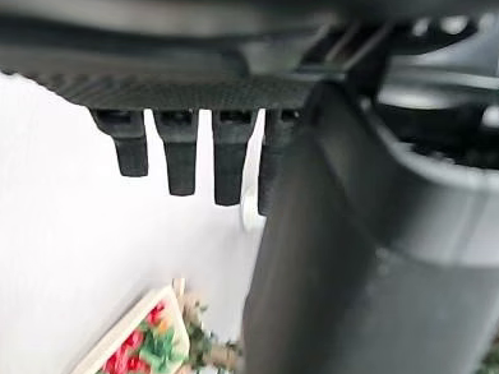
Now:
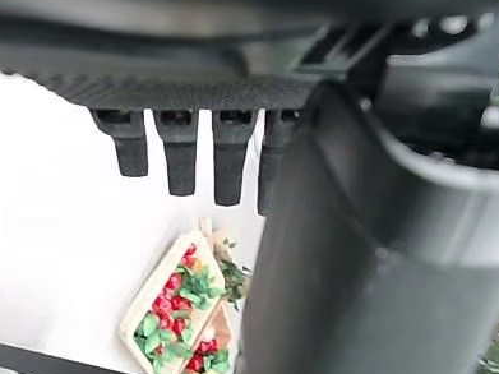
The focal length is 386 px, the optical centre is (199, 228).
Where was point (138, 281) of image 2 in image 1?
[96, 334]
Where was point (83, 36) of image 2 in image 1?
on the gripper
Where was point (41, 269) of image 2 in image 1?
out of view
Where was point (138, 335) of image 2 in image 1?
out of view
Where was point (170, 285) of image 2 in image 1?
[130, 342]
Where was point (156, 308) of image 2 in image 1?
[110, 366]
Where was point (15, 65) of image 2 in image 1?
on the gripper
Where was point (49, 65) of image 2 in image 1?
on the gripper
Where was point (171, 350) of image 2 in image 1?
out of view
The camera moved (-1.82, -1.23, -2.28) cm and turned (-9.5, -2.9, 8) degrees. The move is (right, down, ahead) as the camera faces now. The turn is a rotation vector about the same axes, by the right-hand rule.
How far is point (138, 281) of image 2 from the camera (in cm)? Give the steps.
Match in image 1: (96, 334)
Lens distortion: small
With the camera's turn undone = (96, 334) rotated by (9.5, 2.9, -8) degrees = (130, 278)
Parallax in x = 130 − 138 = -8 px, too small to triangulate
Estimated depth ≈ 122.5 cm
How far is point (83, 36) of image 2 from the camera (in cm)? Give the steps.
Match in image 1: it moves with the camera, so can't triangulate
Estimated depth ≈ 5.1 cm
